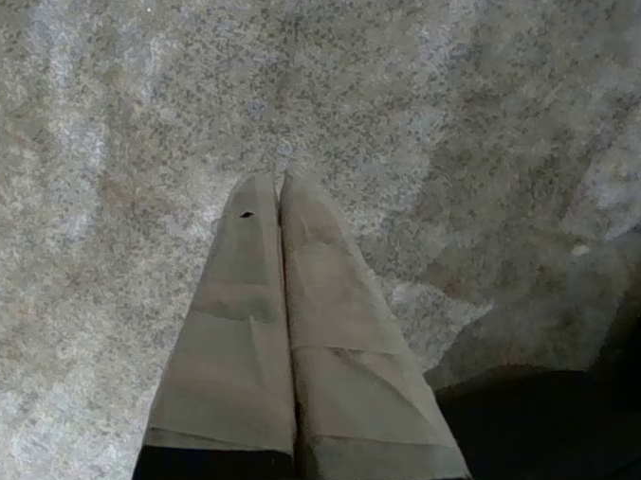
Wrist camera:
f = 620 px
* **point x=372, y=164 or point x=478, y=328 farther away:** point x=478, y=328
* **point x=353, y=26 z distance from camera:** 401mm
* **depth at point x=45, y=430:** 513mm
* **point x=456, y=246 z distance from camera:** 476mm
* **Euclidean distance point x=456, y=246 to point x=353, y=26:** 179mm
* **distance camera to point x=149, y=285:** 463mm
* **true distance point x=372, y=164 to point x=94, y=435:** 334mm
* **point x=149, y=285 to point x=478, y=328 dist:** 259mm
